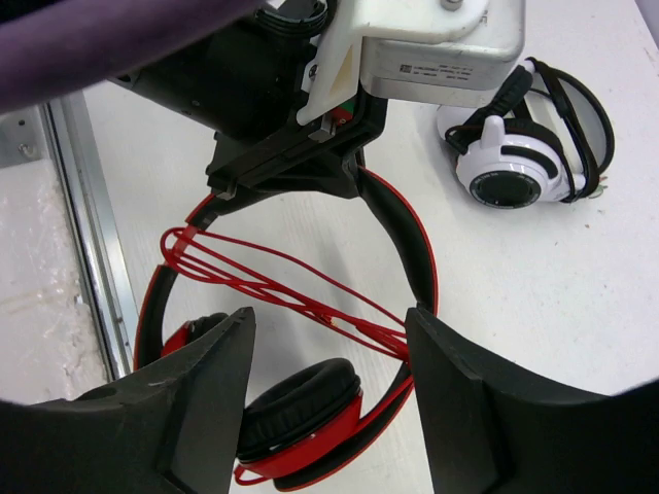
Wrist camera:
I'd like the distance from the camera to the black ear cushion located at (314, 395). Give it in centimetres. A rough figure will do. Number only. 23
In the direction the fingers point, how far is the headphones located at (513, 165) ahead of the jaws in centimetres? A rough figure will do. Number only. 22
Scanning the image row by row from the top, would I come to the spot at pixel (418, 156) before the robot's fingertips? yes
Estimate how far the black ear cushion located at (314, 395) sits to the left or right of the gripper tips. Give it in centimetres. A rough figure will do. 1 to the left
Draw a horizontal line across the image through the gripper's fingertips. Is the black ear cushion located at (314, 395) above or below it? below
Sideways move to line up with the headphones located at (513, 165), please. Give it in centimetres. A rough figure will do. 16 to the right
